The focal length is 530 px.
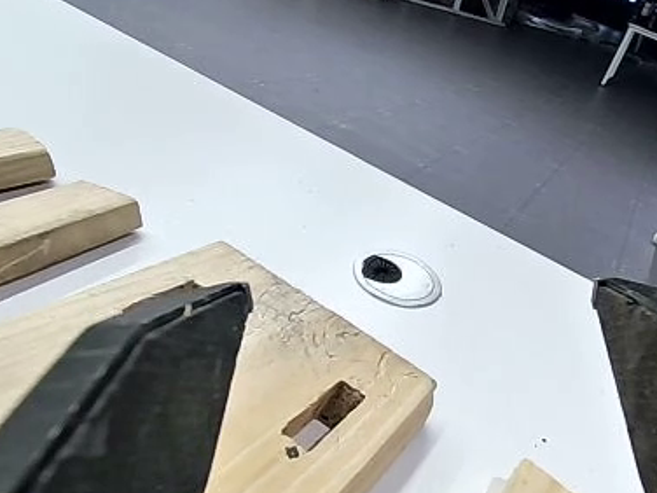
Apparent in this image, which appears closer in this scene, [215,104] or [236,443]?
[236,443]

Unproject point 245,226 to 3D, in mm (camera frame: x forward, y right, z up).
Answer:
(357, -53, 13)

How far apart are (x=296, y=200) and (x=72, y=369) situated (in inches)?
13.25

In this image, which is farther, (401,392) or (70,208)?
(70,208)

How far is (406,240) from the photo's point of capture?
1.270 feet

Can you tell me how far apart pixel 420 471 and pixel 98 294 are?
0.158 meters

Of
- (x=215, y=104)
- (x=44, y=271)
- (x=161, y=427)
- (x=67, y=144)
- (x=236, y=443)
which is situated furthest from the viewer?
(x=215, y=104)

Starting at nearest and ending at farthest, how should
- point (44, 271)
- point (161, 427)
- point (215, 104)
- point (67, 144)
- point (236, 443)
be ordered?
point (161, 427) < point (236, 443) < point (44, 271) < point (67, 144) < point (215, 104)

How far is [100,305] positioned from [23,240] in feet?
0.196

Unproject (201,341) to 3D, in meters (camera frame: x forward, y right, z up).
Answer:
(0.084, -0.019, -0.015)

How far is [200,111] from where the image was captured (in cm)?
49.3

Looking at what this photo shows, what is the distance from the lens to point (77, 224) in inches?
11.33

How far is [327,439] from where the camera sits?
19.7 centimetres

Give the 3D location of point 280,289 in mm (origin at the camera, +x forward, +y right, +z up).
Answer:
(266, -23, -21)

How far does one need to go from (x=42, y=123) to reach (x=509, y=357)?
35.8 cm

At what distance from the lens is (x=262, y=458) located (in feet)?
0.612

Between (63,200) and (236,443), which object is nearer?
(236,443)

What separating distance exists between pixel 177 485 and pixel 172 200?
0.305 metres

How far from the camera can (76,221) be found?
11.30 inches

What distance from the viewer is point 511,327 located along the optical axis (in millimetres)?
324

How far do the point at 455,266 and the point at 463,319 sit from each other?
0.189 ft

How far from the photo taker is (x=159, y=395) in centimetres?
7.3

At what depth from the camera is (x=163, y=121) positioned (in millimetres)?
459
